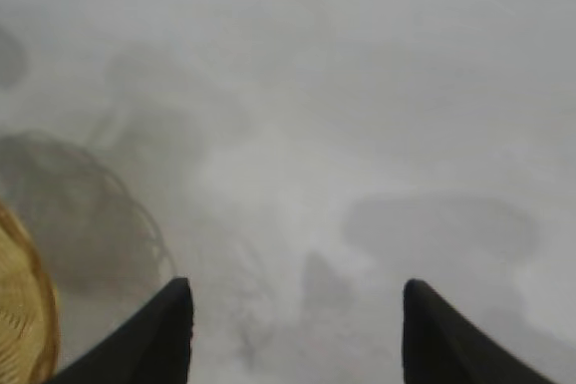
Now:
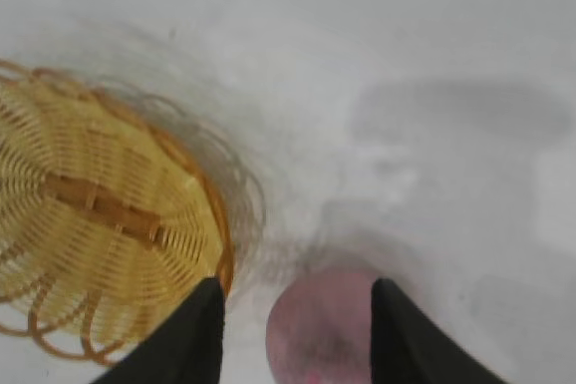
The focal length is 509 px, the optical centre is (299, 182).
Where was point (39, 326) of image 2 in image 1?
out of view
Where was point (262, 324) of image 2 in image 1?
out of view
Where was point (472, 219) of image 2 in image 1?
hidden
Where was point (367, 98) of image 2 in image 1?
[315, 271]
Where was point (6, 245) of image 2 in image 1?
out of view
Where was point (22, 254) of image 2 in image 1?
out of view
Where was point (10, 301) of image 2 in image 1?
out of view
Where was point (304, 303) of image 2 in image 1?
out of view
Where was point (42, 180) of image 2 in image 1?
out of view
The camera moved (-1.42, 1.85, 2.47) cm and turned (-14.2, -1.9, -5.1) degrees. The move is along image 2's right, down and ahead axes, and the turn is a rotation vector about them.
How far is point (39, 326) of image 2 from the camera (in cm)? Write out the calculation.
Match in image 1: out of view, so can't triangulate
Depth by eye ≈ 23.9 cm
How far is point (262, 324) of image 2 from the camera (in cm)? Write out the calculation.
Match in image 1: out of view, so can't triangulate
Depth by eye ≈ 23.4 cm
